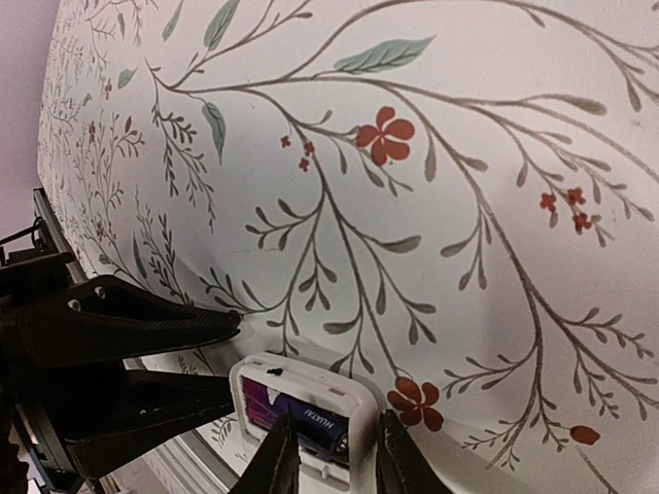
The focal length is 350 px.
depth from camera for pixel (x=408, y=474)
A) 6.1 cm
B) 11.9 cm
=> A
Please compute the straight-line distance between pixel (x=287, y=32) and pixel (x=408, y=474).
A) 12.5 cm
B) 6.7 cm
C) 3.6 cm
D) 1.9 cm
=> A
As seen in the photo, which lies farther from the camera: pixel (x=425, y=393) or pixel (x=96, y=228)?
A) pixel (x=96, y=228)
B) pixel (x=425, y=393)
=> A
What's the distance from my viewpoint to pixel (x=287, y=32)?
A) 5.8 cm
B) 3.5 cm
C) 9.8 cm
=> C
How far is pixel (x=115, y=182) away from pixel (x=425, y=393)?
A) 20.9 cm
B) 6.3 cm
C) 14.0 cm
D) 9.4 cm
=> A
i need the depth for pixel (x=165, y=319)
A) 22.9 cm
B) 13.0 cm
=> B
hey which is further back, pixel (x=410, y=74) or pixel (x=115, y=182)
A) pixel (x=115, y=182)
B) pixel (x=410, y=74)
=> A
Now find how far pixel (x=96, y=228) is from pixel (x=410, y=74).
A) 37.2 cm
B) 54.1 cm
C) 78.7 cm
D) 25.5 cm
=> D
